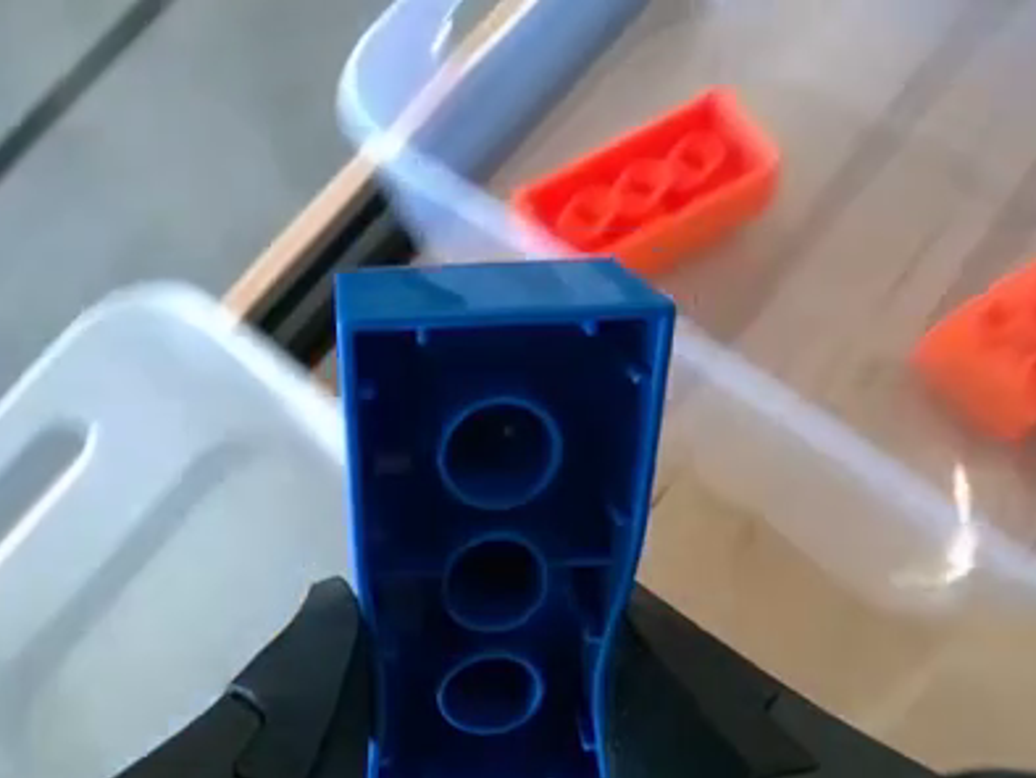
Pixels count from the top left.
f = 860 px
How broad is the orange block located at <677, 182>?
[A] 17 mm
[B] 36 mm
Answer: [B]
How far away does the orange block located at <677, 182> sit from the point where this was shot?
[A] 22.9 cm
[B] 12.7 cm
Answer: [A]
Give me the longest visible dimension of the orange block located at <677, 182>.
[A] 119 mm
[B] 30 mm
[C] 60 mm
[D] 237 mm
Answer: [C]
